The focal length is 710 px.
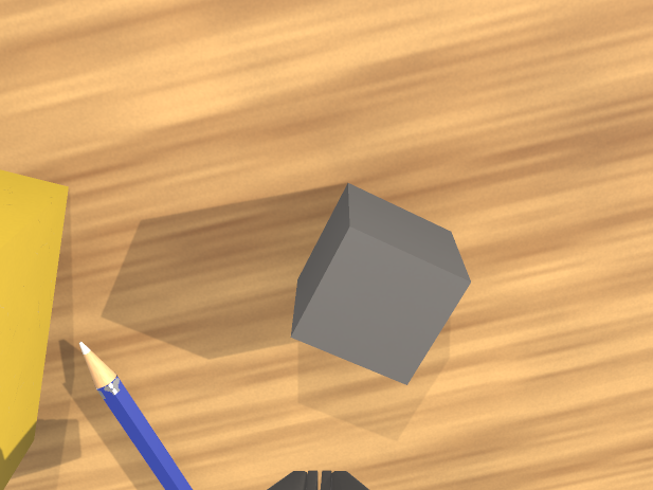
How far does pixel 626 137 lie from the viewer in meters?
0.170

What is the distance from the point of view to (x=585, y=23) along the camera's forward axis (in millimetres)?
160

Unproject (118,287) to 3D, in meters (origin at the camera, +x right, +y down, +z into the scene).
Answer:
(-0.054, 0.011, 0.188)

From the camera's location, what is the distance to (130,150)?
0.173 meters

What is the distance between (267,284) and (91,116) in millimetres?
59

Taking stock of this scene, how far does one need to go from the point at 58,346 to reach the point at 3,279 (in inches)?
2.04

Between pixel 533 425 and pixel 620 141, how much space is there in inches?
3.40

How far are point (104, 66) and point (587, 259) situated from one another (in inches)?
5.08

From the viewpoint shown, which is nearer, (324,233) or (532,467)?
(324,233)

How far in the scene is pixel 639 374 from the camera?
197 millimetres

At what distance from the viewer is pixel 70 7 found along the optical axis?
0.161 meters

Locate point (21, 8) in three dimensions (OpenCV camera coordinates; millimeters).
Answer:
(-67, -52, 161)

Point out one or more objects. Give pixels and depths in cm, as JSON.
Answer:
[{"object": "block", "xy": [378, 286], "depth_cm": 15.4}]

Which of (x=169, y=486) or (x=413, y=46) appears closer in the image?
(x=413, y=46)

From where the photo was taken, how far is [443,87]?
6.53 inches

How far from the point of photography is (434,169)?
0.174 metres

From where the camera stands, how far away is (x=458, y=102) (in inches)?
6.59
